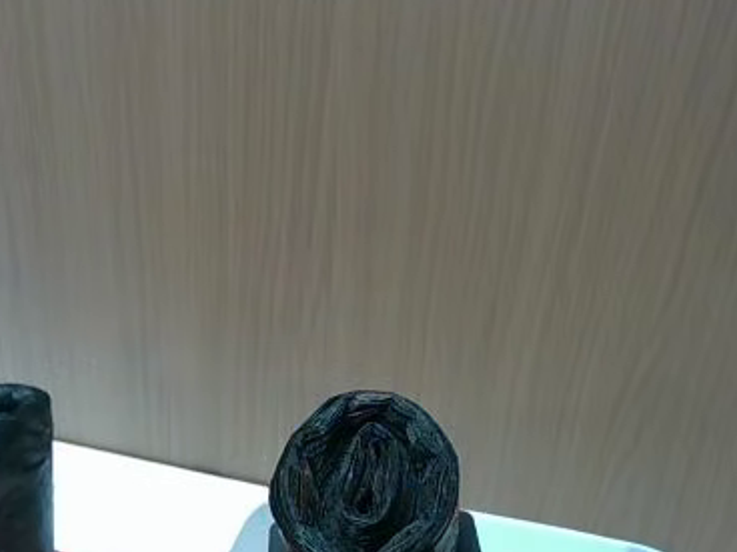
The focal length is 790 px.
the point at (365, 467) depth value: 14.2cm
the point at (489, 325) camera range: 44.3cm
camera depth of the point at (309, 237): 44.6cm
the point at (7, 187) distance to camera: 47.7cm
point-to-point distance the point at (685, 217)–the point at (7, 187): 38.8cm
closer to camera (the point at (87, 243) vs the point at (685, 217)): the point at (685, 217)
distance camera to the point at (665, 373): 42.9cm
